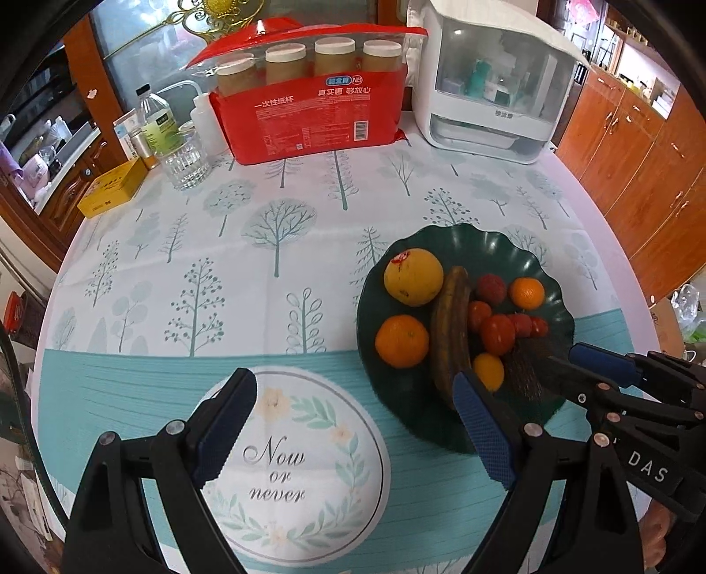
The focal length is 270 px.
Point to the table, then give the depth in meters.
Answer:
(309, 273), 0.293 meters

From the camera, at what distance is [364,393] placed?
0.235 meters

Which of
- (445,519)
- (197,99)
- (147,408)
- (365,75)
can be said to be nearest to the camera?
(445,519)

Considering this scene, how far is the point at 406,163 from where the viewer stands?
0.382 m

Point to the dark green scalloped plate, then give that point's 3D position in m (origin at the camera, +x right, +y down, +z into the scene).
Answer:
(497, 247), at (0.171, -0.060, 0.280)

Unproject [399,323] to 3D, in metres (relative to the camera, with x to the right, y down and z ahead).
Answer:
(0.040, 0.020, 0.222)

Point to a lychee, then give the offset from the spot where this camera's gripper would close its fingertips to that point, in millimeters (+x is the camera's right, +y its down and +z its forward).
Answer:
(490, 286), offset (140, -47, 116)

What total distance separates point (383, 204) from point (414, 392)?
23.6 centimetres

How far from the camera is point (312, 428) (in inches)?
8.69

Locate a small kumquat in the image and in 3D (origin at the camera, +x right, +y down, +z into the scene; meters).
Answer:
(488,371), at (0.118, 0.062, 0.207)

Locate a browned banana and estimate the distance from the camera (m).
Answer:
(449,336), 0.214 m

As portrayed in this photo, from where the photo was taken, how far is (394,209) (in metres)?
0.334

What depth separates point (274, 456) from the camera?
0.682 feet

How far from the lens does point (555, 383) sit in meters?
0.114

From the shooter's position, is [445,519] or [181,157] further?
[181,157]

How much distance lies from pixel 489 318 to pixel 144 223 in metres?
0.515

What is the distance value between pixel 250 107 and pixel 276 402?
0.368m

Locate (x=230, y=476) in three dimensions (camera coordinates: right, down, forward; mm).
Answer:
(-114, 166, 197)

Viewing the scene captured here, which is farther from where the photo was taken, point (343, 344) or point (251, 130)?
point (251, 130)

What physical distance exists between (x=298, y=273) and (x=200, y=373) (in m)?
0.152

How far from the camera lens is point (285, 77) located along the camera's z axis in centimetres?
26.3

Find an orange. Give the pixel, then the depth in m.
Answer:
(401, 340), 0.216 m

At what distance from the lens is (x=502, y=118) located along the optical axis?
30.6 centimetres
